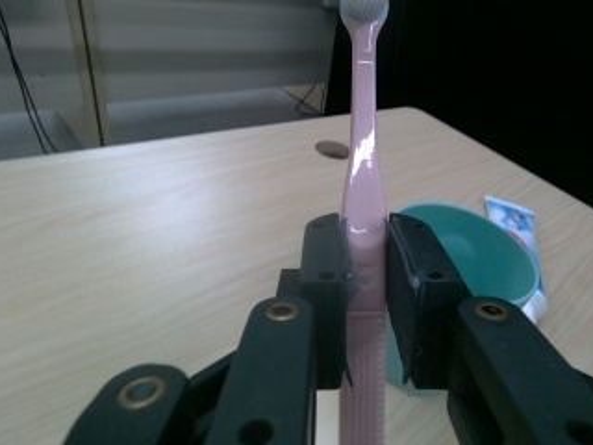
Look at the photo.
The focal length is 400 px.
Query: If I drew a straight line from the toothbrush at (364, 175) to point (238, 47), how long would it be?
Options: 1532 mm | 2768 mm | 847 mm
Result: 1532 mm
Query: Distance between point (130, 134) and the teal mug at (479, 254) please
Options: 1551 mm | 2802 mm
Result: 1551 mm
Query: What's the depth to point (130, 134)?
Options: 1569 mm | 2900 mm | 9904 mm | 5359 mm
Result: 1569 mm
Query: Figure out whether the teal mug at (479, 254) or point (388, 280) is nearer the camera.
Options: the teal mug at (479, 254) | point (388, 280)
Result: point (388, 280)
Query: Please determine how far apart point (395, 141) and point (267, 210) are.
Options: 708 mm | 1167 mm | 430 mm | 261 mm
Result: 261 mm
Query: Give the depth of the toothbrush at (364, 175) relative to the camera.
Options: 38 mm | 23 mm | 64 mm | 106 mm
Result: 106 mm
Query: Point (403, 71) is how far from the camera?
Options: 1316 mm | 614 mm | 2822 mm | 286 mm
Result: 1316 mm
